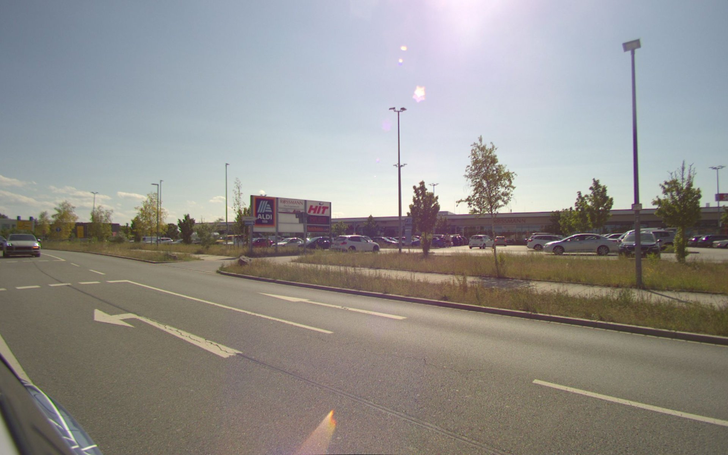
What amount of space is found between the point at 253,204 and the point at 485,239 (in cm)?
2481

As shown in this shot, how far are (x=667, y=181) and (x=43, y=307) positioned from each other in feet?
72.1

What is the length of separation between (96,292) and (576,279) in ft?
46.9

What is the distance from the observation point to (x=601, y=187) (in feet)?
103

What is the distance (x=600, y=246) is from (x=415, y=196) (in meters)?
13.1

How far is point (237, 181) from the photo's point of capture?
33.6m

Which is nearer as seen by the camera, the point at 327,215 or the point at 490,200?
the point at 490,200

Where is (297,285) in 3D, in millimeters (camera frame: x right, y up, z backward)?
(-1988, -1866, -12263)

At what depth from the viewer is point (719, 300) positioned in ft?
29.7

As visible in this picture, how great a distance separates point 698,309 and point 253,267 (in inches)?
611

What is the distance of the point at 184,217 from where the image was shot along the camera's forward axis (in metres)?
53.6

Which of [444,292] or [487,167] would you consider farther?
[487,167]

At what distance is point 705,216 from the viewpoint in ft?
52.2

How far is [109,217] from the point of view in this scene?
60.5 meters

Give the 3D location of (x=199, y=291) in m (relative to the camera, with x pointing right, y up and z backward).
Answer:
(-4.52, -1.81, -10.77)

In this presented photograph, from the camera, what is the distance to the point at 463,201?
15.9 m

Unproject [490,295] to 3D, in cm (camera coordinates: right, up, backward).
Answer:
(357, -180, -1019)

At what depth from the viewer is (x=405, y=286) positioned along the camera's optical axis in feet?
39.9

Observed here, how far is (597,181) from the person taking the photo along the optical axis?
3155cm

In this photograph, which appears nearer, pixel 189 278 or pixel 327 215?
pixel 189 278

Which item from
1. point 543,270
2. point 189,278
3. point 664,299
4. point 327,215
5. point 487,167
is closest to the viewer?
point 664,299

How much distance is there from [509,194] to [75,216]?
79.4 meters

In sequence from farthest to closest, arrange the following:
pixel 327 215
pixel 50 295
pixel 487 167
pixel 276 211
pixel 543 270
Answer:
pixel 327 215 → pixel 276 211 → pixel 487 167 → pixel 543 270 → pixel 50 295
